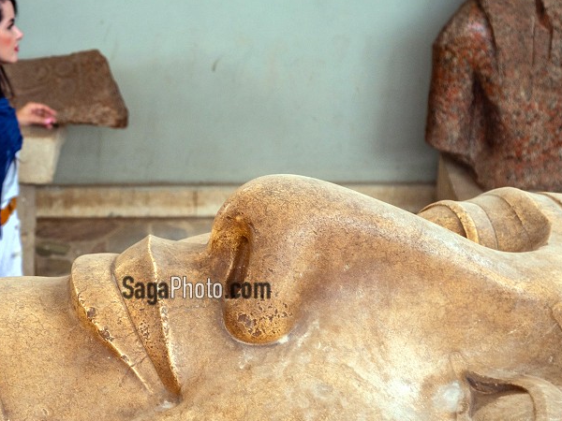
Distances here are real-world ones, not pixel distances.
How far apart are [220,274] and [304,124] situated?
14.3 ft

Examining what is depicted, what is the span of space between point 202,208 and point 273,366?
4.40 m

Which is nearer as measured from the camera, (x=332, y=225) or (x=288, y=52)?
(x=332, y=225)

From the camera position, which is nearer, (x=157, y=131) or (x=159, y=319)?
(x=159, y=319)

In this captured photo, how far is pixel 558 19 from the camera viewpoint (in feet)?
19.4

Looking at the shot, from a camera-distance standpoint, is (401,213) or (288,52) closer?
(401,213)

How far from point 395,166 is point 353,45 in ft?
2.08

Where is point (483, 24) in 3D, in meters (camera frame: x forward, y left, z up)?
(5.98, -0.88, 0.81)

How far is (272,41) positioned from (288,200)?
14.0ft

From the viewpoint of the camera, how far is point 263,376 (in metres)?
2.04

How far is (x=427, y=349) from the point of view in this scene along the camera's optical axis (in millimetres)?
2115

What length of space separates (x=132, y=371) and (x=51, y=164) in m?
3.34

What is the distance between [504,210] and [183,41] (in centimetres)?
400

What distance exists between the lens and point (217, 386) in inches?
80.2

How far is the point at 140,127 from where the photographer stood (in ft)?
20.8

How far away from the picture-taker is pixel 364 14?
6.35 meters

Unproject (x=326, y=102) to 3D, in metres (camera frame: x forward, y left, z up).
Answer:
(6.46, -0.21, 0.52)

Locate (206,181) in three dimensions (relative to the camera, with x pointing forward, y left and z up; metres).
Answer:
(6.46, 0.36, 0.14)

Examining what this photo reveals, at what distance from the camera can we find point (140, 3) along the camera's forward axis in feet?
20.2

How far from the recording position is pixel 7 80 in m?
4.63

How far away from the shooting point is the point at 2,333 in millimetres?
2130
